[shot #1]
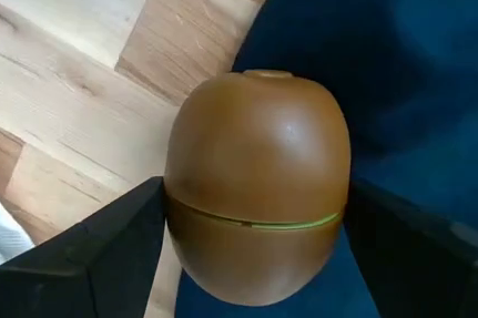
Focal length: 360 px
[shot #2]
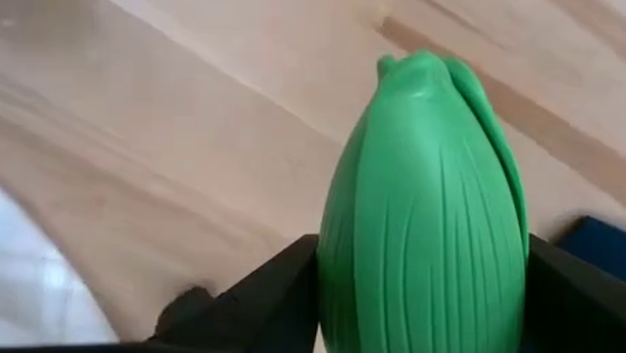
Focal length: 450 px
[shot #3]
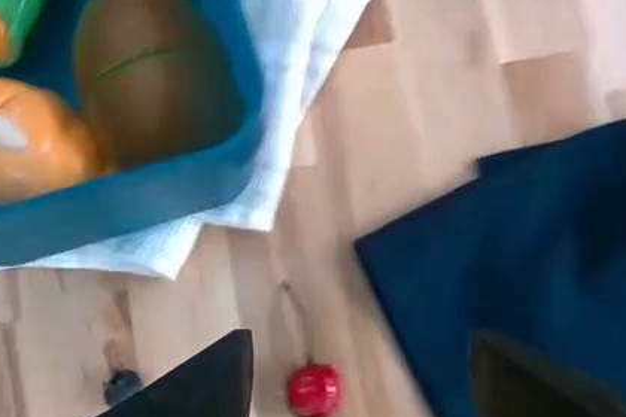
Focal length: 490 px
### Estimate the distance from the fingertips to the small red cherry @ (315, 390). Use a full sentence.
Distance from the claw tips to the small red cherry @ (315, 390) is estimated at 7.8 centimeters.

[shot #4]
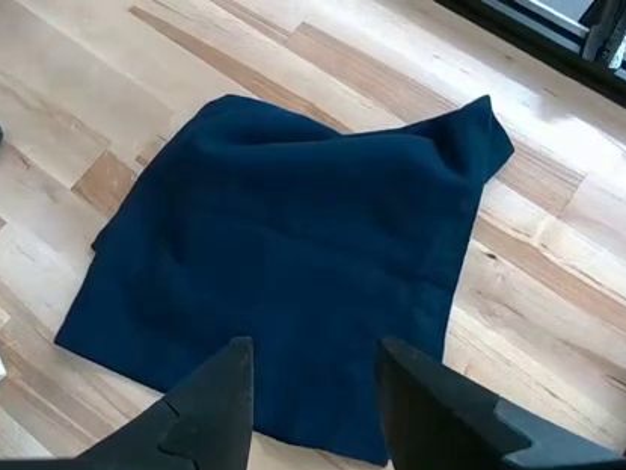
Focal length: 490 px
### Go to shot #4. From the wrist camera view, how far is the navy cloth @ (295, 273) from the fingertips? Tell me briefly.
Distance from the fingertips to the navy cloth @ (295, 273): 19.8 centimeters.

